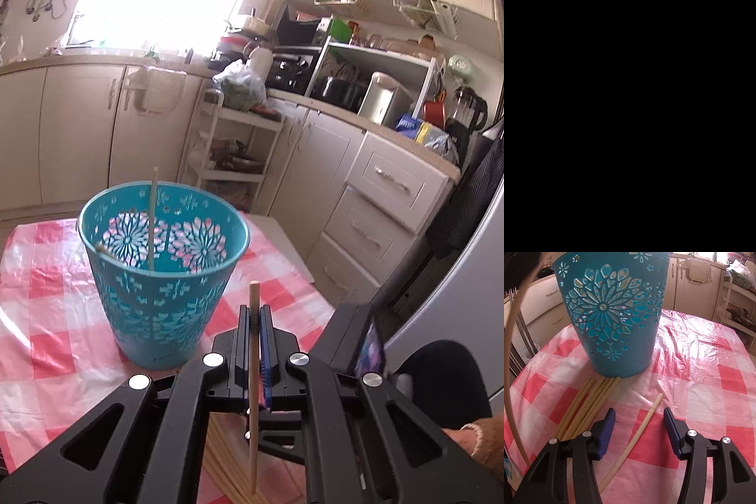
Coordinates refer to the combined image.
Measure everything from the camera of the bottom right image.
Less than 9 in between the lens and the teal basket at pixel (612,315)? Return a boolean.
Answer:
True
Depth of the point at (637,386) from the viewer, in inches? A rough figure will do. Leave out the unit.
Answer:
6
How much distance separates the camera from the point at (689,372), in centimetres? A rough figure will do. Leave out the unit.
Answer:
16
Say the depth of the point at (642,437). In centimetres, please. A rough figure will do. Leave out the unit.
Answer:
11
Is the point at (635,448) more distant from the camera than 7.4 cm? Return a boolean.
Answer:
True
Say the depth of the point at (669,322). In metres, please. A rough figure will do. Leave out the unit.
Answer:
0.27
